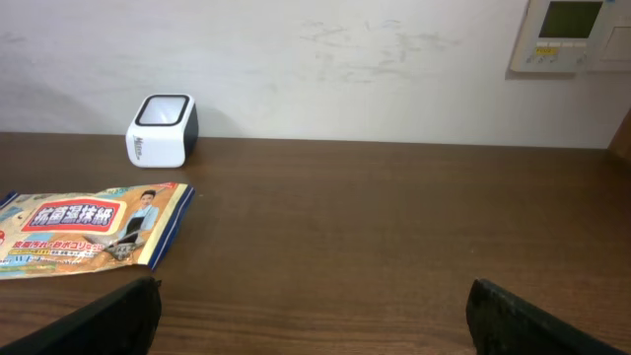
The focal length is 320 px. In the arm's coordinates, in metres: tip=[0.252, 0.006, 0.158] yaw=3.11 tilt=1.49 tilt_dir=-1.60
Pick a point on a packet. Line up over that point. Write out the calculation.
Packet: pixel (71, 233)
Where the gripper would land: below the picture
Gap right in the picture ≈ -0.249 m
Gap up in the picture ≈ 0.187 m
Picture right, in the arm's axes = (cos(yaw), sin(yaw)) = (cos(3.11), sin(3.11)) = (-1.000, 0.032)
Picture up, in the arm's axes = (-sin(yaw), cos(yaw)) = (-0.032, -1.000)
Move = gap right × picture right + gap up × picture up = -0.249 × (-1.000, 0.032) + 0.187 × (-0.032, -1.000) = (0.243, -0.195) m
Goal = tip + move = (0.252, 0.006) + (0.243, -0.195) = (0.495, -0.189) m
Length of the move = √(0.243² + (-0.195)²) = 0.312 m
Already lined up (within 0.02 m)? 0.312 ≥ 0.02, so no
